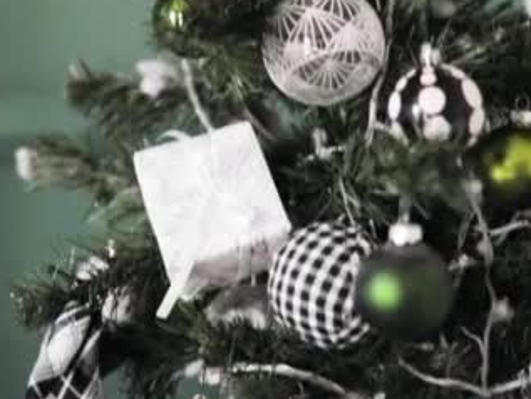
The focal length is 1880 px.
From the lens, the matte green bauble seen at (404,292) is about 1126 millimetres away.
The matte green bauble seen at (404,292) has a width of 59 millimetres.
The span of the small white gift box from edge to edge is 90 millimetres.
